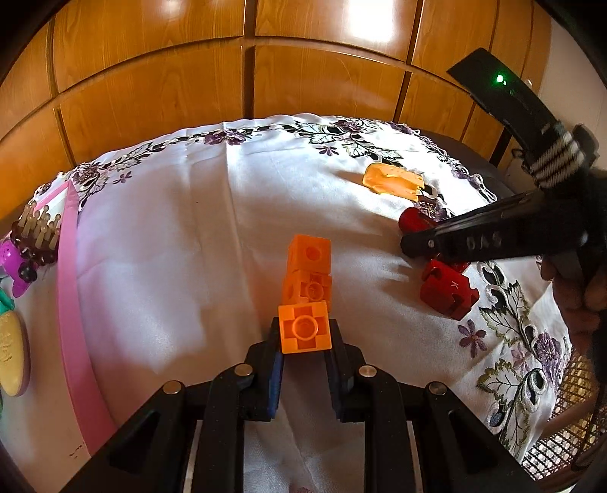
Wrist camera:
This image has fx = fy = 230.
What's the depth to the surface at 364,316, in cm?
13.5 cm
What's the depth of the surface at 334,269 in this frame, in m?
0.156 m
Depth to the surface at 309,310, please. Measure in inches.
3.7 in
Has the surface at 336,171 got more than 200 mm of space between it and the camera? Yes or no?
Yes
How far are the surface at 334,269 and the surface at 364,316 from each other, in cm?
3.9 cm
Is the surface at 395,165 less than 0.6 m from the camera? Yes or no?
Yes
